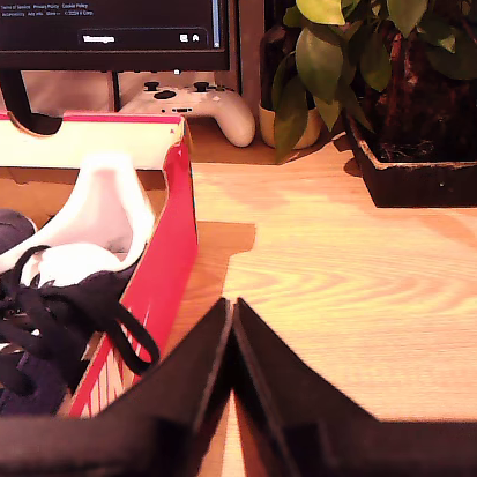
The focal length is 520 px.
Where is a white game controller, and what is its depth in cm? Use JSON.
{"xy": [199, 101], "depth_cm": 58.5}
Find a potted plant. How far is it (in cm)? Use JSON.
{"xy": [394, 52], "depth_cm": 46.0}
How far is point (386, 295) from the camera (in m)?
0.355
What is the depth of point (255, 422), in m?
0.092
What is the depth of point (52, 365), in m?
0.213
